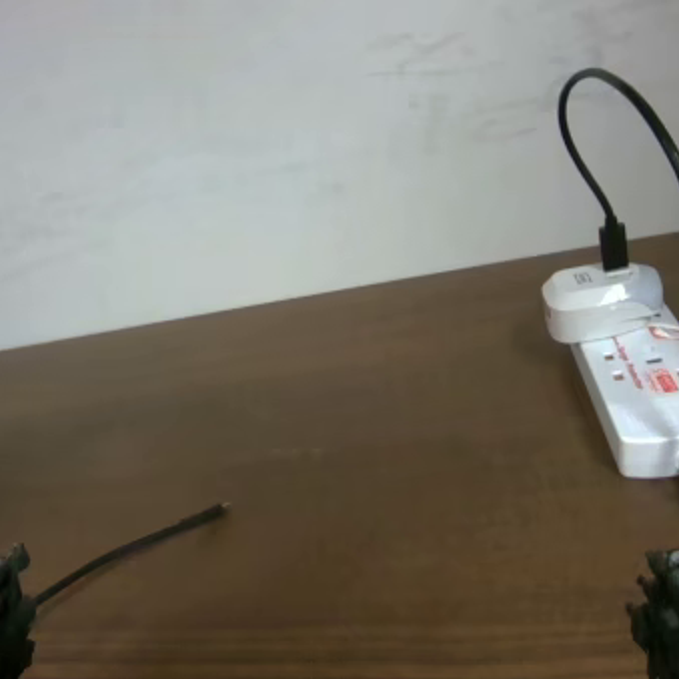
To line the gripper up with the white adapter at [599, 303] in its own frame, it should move 15.6 centimetres right and 6.2 centimetres down.
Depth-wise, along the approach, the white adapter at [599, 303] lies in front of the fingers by 30.2 centimetres.
